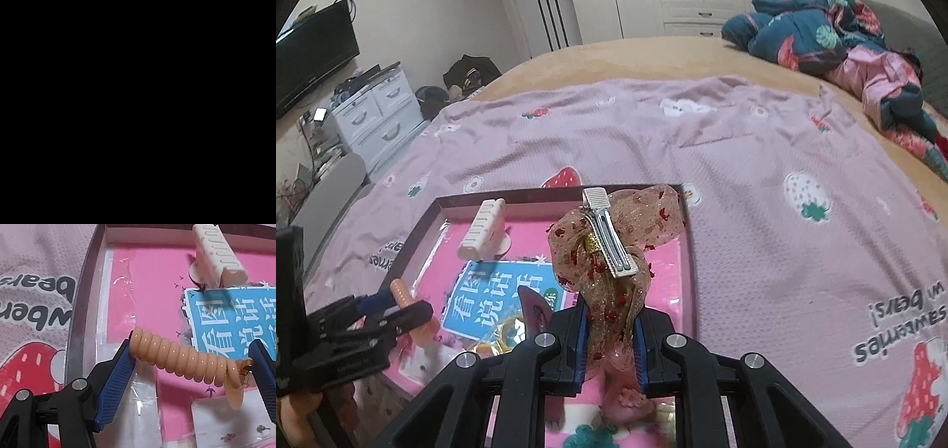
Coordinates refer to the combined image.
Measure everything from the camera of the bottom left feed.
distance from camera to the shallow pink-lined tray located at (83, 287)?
143mm
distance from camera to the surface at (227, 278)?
147mm
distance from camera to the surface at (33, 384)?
145mm
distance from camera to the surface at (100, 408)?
77mm
